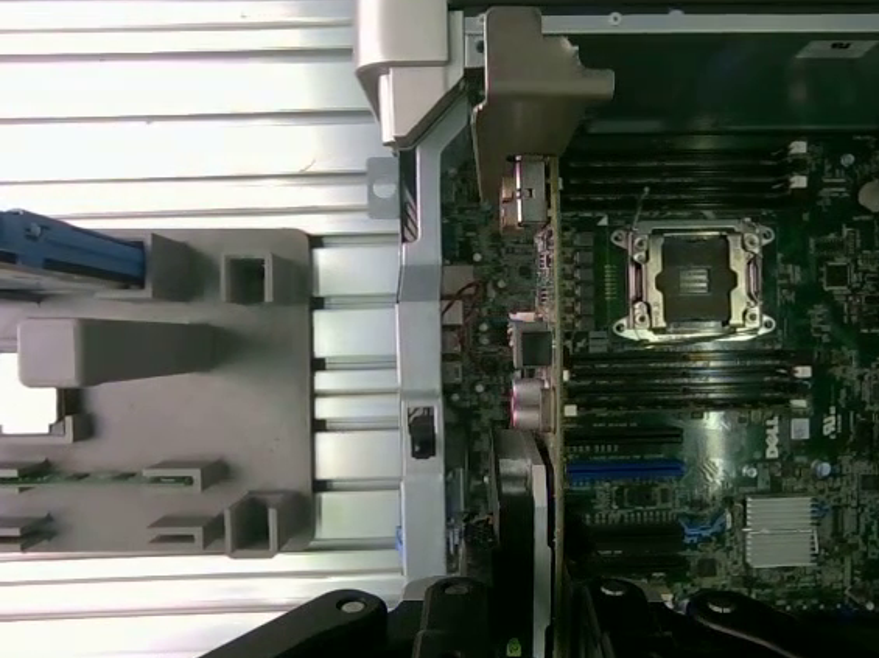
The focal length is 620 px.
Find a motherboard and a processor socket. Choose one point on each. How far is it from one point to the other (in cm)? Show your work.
Motherboard: at (731, 274), depth ≈ 37.9 cm
Processor socket: at (696, 266), depth ≈ 37.9 cm
Offset across the image ≈ 2.3 cm
Depth offset = 37.9 − 37.9 = 0.0 cm
Straight-line distance = √(offset across the image² + depth offset²) = √(2.3² + 0.0²) = 2.3 cm
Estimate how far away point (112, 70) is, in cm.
39.0
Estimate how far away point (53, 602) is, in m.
0.401
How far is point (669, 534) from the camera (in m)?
0.387
